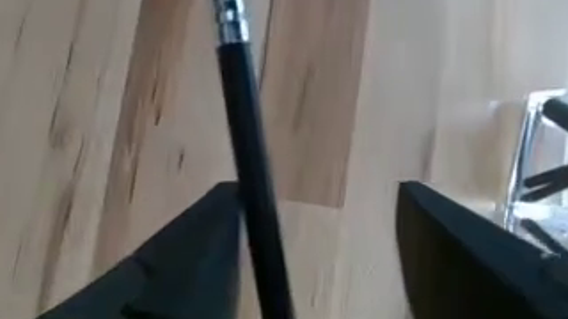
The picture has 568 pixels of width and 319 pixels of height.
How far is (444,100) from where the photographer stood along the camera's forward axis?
0.24 m

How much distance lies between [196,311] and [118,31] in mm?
119

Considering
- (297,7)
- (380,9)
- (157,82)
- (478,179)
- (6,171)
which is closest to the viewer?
(6,171)

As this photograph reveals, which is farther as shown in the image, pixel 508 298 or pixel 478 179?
pixel 478 179

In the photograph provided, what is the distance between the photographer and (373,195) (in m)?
0.22

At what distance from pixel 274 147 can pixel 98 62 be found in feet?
0.21

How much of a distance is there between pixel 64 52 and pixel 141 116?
29mm

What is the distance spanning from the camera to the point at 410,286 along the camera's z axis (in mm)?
101

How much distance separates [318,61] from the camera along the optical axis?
20.7 centimetres

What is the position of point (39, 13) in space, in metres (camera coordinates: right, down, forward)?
(-0.068, -0.040, 0.154)

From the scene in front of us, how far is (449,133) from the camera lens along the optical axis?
0.803 ft

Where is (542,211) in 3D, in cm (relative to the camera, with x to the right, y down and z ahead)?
(12.3, 2.4, 27.9)

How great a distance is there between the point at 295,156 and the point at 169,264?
13.3 cm

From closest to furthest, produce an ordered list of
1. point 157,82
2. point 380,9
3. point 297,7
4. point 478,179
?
1. point 157,82
2. point 297,7
3. point 380,9
4. point 478,179

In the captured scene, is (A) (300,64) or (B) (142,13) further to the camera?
(A) (300,64)

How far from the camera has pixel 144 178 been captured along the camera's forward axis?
0.567 ft

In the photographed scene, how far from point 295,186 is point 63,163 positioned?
0.08m

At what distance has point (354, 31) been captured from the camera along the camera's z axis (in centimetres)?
21.6

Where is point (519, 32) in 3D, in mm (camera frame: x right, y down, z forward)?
(111, -60, 270)

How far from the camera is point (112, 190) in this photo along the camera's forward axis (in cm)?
16.8

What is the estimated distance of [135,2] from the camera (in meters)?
0.17

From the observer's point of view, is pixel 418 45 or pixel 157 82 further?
pixel 418 45
